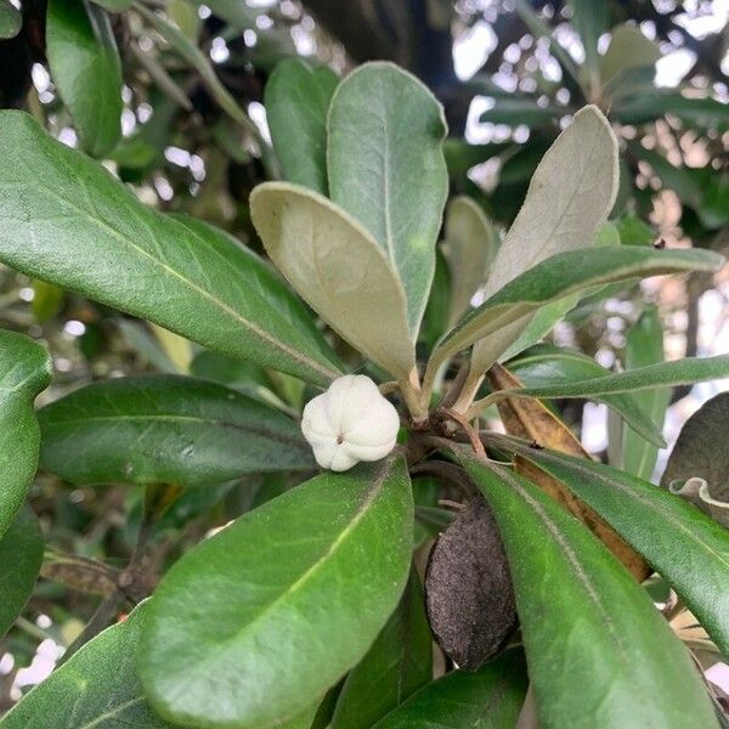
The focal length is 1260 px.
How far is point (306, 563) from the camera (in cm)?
18.3
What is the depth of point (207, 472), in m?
0.25
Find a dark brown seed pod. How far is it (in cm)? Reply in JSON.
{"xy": [470, 588], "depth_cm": 21.0}
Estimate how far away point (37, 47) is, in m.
0.28
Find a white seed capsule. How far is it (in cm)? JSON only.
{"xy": [350, 423], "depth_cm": 21.0}
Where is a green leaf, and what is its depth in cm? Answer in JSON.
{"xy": [568, 283], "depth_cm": 17.9}
